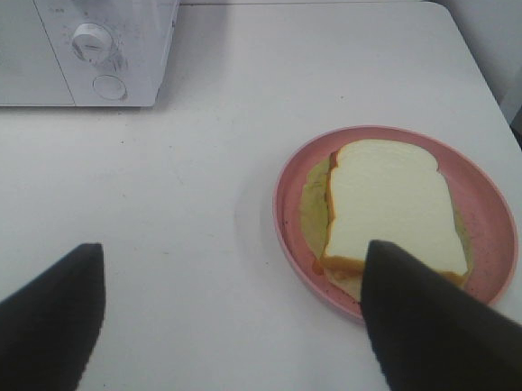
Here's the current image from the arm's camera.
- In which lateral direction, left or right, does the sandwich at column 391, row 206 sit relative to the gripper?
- That's right.
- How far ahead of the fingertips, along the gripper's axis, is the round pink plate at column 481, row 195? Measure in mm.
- Close to 271 millimeters.
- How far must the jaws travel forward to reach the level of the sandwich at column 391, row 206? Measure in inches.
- 9.1 inches ahead.
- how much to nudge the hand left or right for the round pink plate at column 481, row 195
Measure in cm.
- Approximately 23.4 centimeters right.
